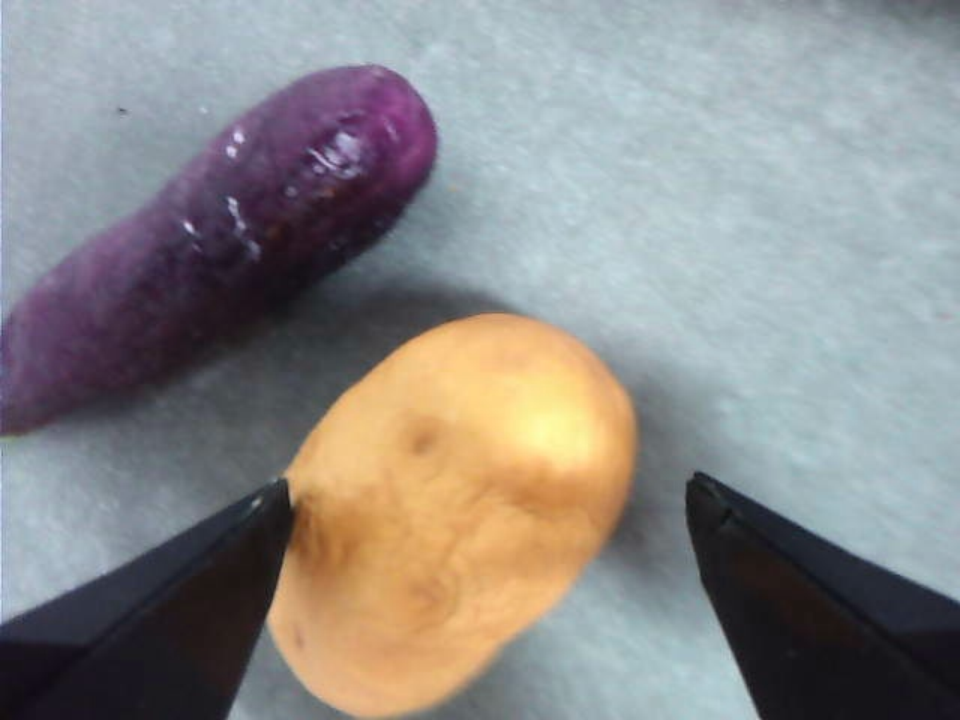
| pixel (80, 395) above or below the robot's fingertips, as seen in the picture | Above. |
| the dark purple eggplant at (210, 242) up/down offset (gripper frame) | 40 mm up. |
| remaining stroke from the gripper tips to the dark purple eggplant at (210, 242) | 53 mm. |
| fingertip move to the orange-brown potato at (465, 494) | 5 mm to the left, then 3 mm up, then 3 mm back. |
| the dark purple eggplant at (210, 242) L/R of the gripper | Left. |
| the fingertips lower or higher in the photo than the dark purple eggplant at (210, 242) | Lower. |
